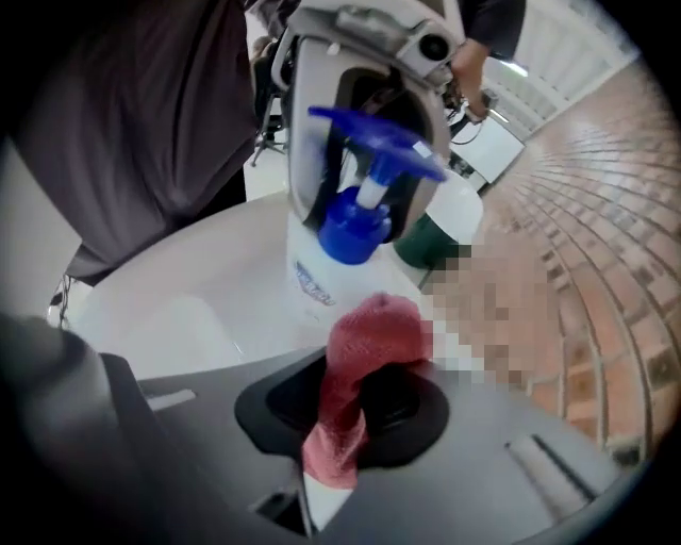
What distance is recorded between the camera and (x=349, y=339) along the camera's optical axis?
0.250 feet

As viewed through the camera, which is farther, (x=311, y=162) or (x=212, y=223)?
(x=212, y=223)

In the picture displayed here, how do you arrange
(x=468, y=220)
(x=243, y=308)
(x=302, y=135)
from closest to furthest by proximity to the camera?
(x=302, y=135) → (x=243, y=308) → (x=468, y=220)

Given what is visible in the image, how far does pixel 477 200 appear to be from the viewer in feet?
4.84

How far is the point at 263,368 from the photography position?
6.6cm

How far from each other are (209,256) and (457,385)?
22.5 cm

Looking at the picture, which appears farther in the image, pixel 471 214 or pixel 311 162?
pixel 471 214

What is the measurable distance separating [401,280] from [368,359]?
149 mm

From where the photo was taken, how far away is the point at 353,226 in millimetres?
64

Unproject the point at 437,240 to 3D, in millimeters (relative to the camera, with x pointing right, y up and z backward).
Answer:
(741, 228, -1133)

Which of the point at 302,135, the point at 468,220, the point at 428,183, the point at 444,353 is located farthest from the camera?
the point at 468,220

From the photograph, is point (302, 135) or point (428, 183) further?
point (428, 183)

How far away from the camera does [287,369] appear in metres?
0.07

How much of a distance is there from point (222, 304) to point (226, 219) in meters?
0.10

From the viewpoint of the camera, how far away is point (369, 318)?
77 mm

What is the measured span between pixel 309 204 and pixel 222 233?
0.16 m

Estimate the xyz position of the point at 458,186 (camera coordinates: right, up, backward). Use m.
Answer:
(1.311, 0.938, -1.474)

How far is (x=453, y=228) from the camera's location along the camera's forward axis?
43.25 inches

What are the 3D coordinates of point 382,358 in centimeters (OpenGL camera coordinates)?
(2.0, -4.4, -7.3)

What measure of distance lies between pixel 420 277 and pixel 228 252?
1628 mm

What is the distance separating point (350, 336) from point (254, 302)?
4.63 inches

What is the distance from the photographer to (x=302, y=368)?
71 millimetres

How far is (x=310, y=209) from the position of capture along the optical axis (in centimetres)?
6.2
